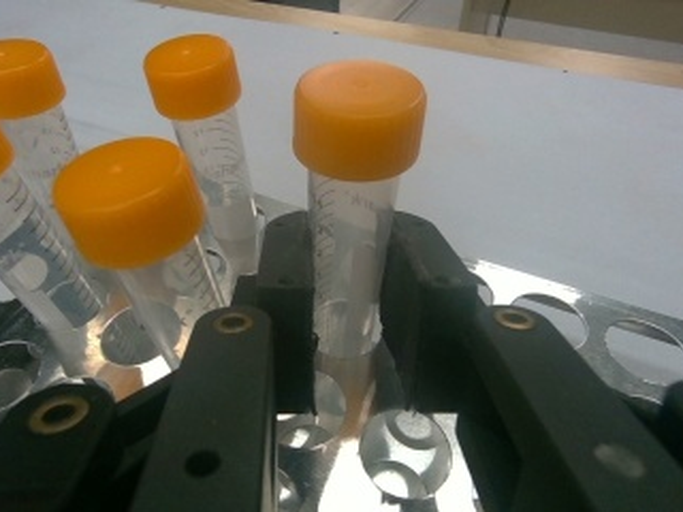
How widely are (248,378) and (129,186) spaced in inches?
1.26

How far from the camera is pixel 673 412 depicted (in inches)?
2.47

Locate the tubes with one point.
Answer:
(346, 265)

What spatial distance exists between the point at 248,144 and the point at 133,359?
0.750ft

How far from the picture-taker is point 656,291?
22.6cm

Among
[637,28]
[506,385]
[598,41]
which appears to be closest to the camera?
[506,385]

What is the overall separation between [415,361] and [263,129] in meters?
0.270

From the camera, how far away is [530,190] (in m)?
0.278

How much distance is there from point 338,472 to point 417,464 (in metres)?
0.014

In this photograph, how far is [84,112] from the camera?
0.332 metres

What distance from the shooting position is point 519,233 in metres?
0.252

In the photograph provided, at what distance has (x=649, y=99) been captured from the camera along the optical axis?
355 mm

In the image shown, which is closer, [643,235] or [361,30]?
[643,235]

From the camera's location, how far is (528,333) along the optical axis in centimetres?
7.2

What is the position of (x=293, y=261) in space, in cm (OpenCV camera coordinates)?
(-0.9, 0.1, 8.4)

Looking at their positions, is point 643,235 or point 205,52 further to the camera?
point 643,235

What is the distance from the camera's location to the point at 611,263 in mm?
239

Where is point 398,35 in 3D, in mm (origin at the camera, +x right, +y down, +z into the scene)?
(58, -229, 484)
